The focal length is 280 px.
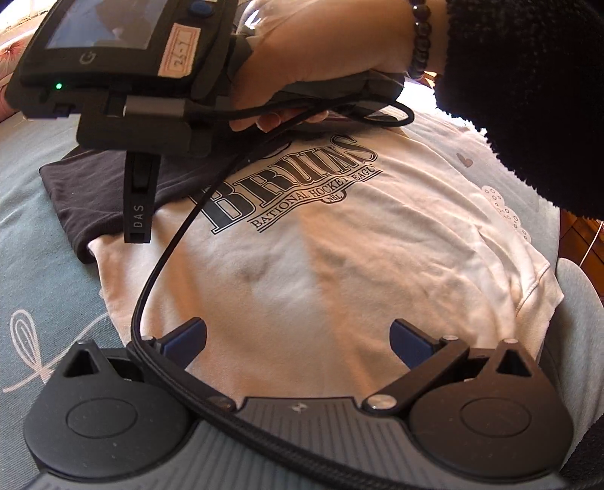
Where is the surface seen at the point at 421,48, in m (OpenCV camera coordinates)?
(0.056, -0.095, 0.095)

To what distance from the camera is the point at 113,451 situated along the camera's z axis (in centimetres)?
3.7

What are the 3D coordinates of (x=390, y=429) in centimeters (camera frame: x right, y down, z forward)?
(2.0, 3.8, 5.1)

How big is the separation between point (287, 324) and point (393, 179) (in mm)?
213

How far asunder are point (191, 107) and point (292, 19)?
0.196 feet

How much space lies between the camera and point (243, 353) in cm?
15.7

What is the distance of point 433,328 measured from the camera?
18.5 centimetres

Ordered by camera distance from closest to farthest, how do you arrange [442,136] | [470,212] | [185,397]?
[185,397], [470,212], [442,136]

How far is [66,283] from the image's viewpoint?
16.0 cm

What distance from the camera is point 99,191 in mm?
218

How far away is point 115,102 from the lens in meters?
0.078

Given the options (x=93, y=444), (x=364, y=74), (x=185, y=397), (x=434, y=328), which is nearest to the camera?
(x=93, y=444)

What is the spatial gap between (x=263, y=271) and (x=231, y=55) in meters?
0.139

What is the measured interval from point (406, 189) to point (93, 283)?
0.314 meters

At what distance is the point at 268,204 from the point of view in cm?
23.7

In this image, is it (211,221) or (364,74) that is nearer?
(364,74)

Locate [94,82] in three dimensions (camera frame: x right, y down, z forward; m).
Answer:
(-0.075, -0.063, 0.067)

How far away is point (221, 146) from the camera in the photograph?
0.277 metres

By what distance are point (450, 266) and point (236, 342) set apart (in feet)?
0.634

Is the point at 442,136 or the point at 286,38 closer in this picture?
the point at 286,38

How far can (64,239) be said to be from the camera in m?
0.184

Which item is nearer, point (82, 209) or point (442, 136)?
point (82, 209)

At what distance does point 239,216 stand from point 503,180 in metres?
0.453
